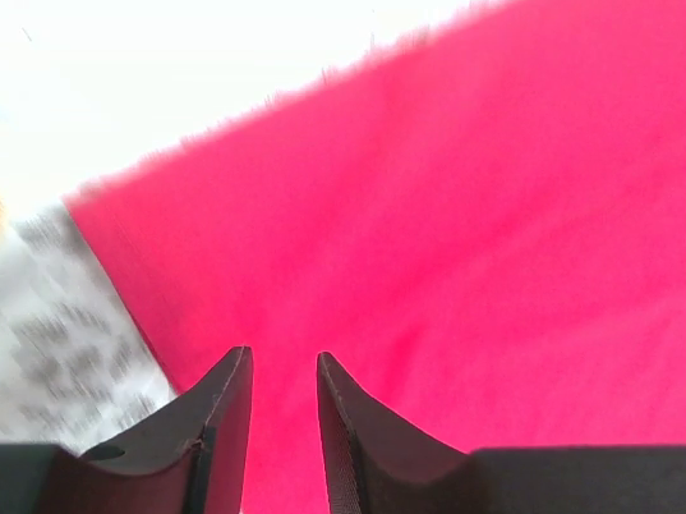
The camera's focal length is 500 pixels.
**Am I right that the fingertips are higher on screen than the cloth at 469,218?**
No.

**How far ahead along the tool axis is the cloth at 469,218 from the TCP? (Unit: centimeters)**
Around 9.7 centimeters to go.

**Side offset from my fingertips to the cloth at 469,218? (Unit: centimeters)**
Something like 8.7 centimeters right.

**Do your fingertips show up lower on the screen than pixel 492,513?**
No.

